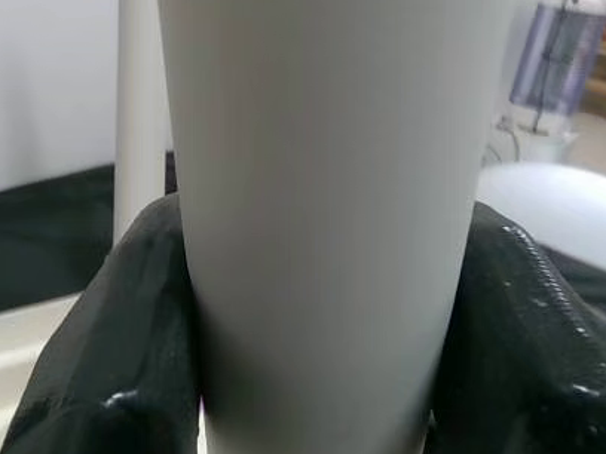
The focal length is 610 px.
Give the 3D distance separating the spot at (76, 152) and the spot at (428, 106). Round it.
Around 63 cm
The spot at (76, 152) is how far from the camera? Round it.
Around 63 cm
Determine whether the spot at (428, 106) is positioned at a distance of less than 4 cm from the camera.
No
